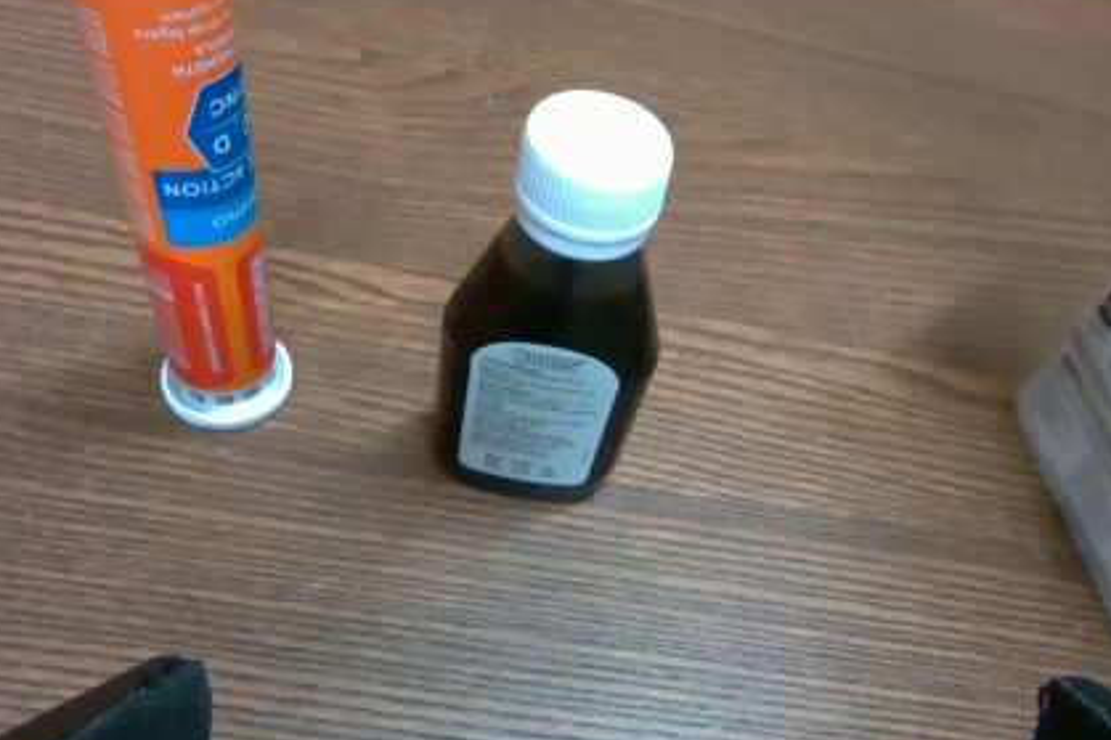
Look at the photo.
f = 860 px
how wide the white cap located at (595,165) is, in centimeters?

2.8

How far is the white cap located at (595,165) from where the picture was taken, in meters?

0.159

